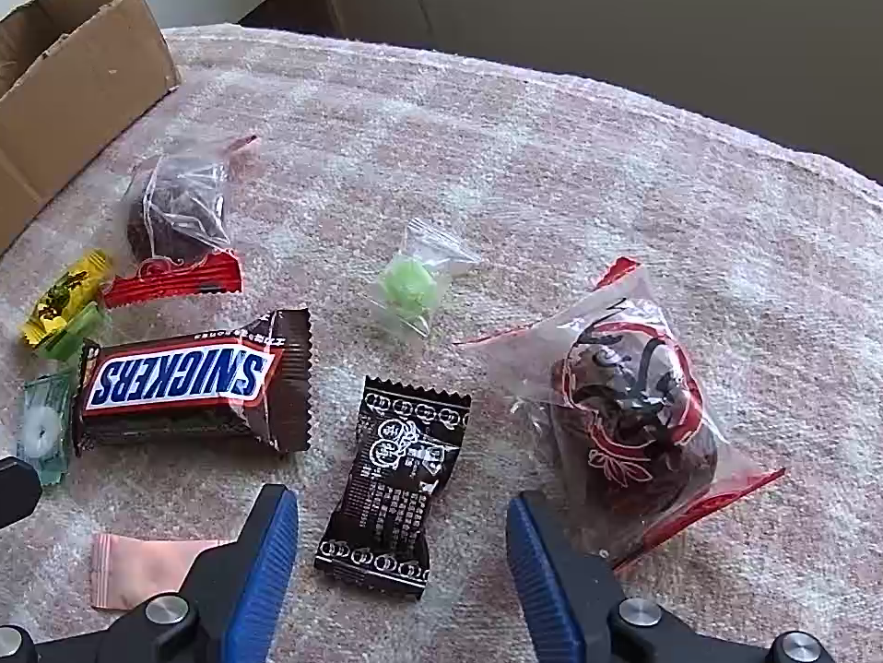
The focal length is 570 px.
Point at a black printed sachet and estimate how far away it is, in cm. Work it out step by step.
Location: (396, 485)
Edges: (367, 585), (417, 386)
Span in the image = √((417 - 367)² + (585 - 386)²) = 205 px
Actual span ≈ 5.1 cm
Depth = focal length · actual span / span in the image = 570 · 5.1 / 205 = 14.2 cm
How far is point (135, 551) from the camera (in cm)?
14.0
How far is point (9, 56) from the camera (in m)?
0.284
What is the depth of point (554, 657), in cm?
7.4
